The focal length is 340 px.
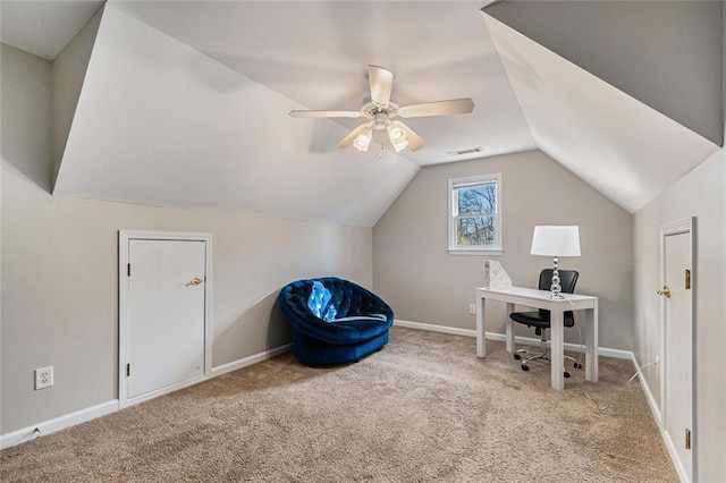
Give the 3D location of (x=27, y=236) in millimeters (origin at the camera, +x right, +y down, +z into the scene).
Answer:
(-2108, -32, 2146)

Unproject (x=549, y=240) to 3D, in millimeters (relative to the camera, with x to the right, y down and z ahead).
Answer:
(1676, -5, 3066)

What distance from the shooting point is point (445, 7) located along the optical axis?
1683mm

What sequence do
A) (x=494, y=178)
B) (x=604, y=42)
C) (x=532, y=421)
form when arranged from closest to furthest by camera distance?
(x=604, y=42) → (x=532, y=421) → (x=494, y=178)

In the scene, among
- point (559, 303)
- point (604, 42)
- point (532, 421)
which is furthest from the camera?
point (559, 303)

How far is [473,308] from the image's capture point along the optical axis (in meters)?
4.60

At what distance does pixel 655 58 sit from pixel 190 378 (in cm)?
371

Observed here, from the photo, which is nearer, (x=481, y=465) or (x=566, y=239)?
(x=481, y=465)

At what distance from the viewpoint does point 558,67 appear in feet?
5.47

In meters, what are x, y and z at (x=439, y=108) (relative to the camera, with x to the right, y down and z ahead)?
(0.49, -0.85, 2.18)

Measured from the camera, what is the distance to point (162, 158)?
8.43 feet

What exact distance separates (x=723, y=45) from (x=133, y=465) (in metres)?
3.28

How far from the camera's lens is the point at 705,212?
1458 mm

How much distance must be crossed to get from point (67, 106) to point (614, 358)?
17.2ft

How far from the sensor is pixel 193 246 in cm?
308

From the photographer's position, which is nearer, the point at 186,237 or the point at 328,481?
the point at 328,481

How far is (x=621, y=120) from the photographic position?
1733 mm

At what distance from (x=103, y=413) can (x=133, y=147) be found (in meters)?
1.91

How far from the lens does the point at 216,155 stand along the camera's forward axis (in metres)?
2.81

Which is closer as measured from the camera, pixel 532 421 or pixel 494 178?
pixel 532 421

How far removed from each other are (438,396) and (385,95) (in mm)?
2327

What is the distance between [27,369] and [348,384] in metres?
2.22

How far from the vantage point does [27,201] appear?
216 centimetres
